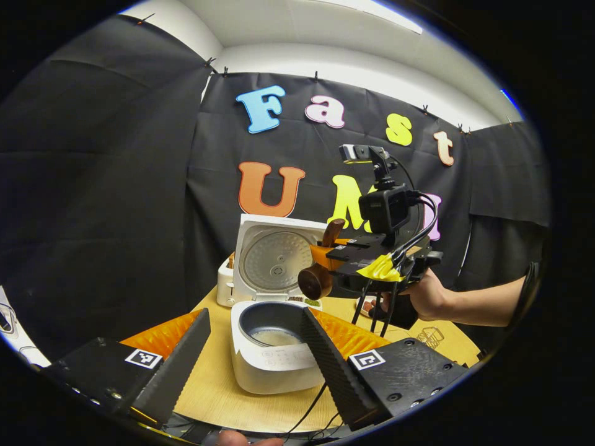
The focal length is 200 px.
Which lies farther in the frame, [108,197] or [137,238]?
[137,238]

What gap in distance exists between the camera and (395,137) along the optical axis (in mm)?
891

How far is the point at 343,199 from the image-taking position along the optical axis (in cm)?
92.5

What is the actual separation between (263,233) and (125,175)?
0.581 metres

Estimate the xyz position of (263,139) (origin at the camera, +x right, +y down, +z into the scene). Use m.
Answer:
(-0.146, -0.451, 0.854)

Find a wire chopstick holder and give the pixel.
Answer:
(431,336)

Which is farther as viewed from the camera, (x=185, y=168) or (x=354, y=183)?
(x=354, y=183)

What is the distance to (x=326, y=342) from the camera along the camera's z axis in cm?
9.5

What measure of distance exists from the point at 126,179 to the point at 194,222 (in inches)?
15.64

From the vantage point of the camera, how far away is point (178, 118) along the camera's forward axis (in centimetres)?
64.7

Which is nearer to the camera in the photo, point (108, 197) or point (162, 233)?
point (108, 197)

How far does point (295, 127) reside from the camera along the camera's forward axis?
867mm

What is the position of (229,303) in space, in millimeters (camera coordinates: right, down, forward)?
(-220, 308, 583)

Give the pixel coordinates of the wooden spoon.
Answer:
(315, 282)

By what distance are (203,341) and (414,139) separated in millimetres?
1272

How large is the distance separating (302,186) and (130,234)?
77.1cm

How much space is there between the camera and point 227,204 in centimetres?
84.6

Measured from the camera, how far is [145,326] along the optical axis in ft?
1.919

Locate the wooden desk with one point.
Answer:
(227, 383)

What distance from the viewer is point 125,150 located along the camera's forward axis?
458 millimetres
